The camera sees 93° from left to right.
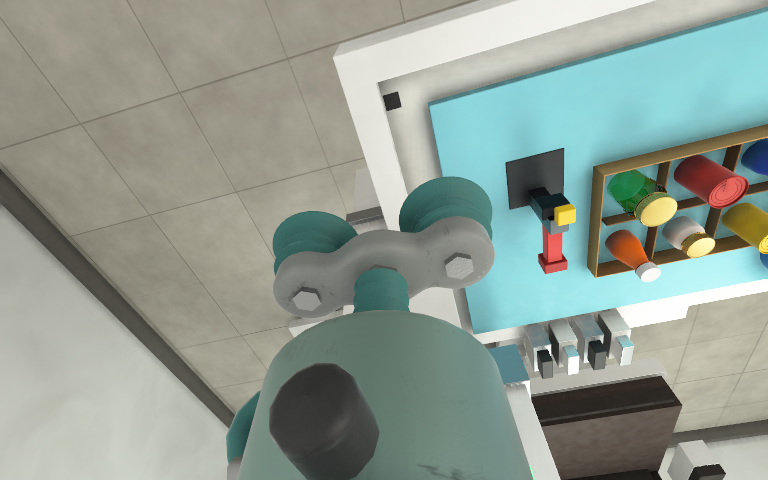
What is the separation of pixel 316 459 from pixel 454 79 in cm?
62.7

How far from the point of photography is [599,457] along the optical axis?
69.80 inches

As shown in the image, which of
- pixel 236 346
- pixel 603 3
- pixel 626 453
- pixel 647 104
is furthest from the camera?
pixel 236 346

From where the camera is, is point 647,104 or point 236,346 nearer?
point 647,104

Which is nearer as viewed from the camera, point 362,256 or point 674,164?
point 362,256

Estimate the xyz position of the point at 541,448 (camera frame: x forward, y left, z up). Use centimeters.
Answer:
(63.7, -27.2, -36.0)

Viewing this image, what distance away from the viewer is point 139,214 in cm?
174.7

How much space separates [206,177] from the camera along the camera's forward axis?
5.392 ft

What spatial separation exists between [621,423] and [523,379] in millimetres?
1252

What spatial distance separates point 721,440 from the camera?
2969 millimetres

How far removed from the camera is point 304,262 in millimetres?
113

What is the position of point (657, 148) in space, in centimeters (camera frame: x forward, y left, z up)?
(63.4, -47.0, 15.7)

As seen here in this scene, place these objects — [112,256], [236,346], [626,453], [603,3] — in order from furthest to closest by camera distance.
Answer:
[236,346], [112,256], [626,453], [603,3]

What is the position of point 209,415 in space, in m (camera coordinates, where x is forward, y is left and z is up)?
(2.546, 1.205, -1.212)

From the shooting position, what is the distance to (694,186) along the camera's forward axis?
619 mm

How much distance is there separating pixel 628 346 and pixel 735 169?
41.5 centimetres

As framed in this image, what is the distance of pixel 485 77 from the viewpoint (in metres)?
0.59

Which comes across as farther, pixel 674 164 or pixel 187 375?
pixel 187 375

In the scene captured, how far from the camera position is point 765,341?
2393mm

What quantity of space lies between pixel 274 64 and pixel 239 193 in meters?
0.60

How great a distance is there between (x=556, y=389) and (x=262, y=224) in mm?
1578

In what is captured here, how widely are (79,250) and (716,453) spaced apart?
460.3 cm

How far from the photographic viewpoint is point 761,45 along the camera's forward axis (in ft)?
1.78
